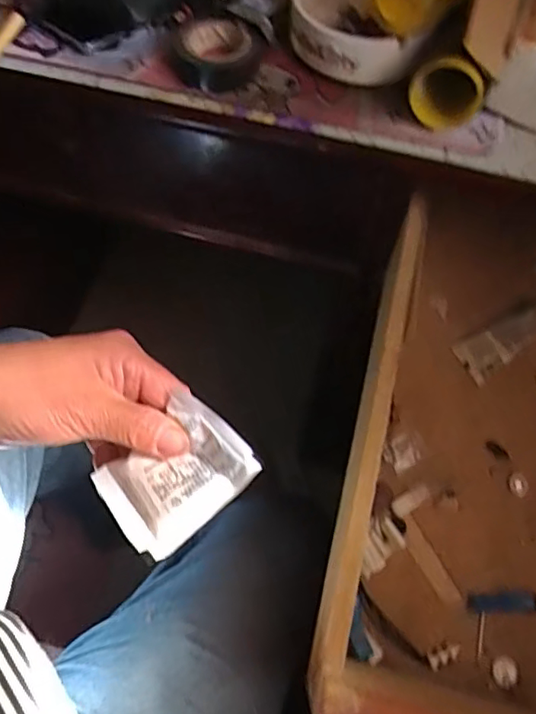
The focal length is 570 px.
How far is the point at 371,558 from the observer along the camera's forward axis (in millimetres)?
416

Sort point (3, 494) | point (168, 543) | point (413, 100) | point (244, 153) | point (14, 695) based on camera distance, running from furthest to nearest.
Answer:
1. point (3, 494)
2. point (244, 153)
3. point (413, 100)
4. point (14, 695)
5. point (168, 543)

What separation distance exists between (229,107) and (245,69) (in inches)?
1.03

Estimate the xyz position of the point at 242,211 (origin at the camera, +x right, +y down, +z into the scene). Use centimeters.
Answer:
(-2.3, -12.8, 50.2)

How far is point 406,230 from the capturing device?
0.422 m

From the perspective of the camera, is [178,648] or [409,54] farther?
[178,648]

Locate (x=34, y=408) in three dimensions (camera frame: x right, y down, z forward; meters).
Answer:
(-0.110, 0.024, 0.267)

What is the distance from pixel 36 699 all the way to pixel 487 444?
13.97 inches

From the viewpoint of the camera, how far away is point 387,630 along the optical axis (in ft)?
1.331

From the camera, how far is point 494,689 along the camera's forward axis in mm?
392

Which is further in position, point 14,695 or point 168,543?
point 14,695

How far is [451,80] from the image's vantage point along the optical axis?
0.344 meters

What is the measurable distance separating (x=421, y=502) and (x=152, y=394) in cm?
24.5

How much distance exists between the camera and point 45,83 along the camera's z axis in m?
0.398

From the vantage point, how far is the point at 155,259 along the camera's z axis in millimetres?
631

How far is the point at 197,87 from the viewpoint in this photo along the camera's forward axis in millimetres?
380

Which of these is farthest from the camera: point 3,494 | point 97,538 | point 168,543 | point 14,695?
point 97,538

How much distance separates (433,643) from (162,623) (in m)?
0.197

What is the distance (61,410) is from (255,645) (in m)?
0.280

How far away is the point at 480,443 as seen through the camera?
17.92 inches

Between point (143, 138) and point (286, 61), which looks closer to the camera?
point (286, 61)

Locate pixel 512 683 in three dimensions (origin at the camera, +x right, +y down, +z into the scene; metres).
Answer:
(0.169, 0.226, 0.394)

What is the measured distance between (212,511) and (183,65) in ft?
0.951
